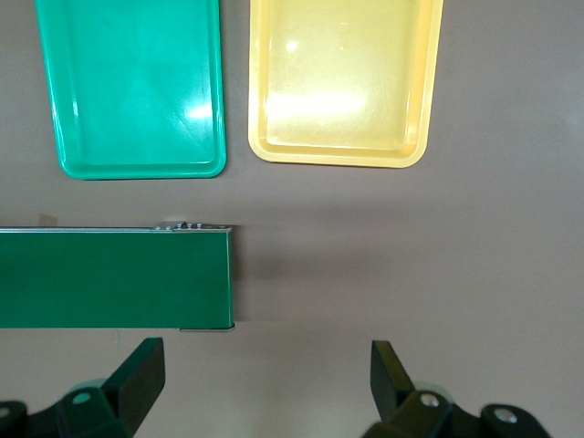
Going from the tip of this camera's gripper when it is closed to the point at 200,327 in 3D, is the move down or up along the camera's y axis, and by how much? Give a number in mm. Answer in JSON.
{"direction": "down", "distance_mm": 101}

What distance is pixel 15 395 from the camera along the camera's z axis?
0.628m

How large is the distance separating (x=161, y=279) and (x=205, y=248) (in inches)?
3.19

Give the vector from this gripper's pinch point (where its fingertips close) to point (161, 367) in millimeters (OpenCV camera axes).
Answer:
(-45, 2, -17)

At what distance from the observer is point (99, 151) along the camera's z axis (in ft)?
1.797

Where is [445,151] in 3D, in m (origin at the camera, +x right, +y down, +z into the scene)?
(0.237, -0.109, 0.550)

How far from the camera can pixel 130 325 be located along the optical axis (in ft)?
1.725

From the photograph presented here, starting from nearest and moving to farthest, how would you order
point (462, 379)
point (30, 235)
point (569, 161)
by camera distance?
point (30, 235), point (569, 161), point (462, 379)

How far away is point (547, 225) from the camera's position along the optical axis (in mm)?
574

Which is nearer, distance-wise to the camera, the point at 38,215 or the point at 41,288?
the point at 41,288

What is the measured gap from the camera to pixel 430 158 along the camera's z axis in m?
0.552

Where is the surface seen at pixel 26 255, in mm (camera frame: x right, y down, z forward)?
(-388, 51, 505)

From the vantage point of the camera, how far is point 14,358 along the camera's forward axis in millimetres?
614

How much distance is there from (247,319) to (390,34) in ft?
1.650

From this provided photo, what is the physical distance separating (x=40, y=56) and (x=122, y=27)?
131 millimetres

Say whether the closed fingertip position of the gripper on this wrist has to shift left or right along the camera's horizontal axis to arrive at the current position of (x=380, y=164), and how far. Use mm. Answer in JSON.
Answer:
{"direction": "right", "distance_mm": 141}

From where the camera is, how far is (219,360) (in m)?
0.619

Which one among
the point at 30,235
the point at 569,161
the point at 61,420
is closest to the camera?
the point at 61,420

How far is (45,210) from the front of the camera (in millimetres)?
564

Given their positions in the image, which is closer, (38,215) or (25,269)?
(25,269)

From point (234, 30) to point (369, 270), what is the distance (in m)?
0.426

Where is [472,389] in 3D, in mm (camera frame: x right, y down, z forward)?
(322, 305, 632)

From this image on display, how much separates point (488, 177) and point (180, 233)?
48.3cm

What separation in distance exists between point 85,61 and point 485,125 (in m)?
0.615

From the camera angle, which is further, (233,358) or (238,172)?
(233,358)

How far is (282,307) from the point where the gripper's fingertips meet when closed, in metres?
0.445

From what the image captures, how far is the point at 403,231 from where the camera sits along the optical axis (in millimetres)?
575
